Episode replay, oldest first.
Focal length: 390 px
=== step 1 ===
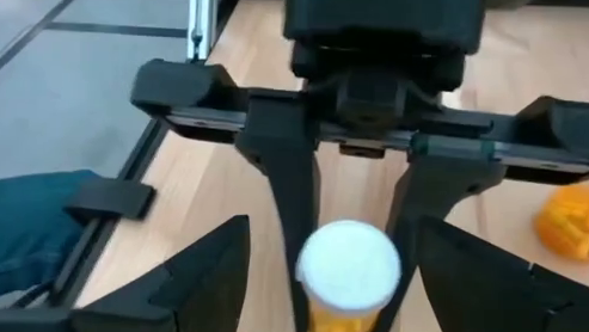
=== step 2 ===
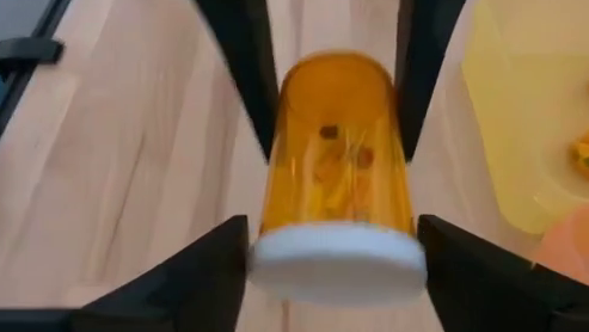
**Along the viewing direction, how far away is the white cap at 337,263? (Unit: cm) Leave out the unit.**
9.0

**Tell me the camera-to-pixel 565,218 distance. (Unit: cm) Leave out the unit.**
20.0

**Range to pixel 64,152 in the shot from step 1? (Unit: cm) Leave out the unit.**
141.8

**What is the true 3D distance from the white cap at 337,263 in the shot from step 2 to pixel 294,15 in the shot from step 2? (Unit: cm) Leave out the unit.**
32.4

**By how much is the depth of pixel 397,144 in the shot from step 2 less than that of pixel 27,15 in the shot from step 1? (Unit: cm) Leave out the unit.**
196.4

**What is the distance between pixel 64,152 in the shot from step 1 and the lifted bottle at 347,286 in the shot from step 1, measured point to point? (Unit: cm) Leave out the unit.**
158.2

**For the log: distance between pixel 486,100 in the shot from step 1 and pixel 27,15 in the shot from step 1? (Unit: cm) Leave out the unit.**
251.2

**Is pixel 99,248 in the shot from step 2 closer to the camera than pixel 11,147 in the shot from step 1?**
Yes

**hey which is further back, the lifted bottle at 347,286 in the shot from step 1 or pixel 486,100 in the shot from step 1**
pixel 486,100 in the shot from step 1

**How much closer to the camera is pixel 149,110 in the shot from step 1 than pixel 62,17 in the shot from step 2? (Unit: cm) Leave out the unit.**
22.1

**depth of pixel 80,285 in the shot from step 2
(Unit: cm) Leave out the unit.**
24.4

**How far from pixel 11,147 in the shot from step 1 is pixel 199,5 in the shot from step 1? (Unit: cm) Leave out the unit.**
148.6

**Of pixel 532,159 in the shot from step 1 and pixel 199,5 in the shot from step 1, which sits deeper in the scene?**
pixel 199,5 in the shot from step 1

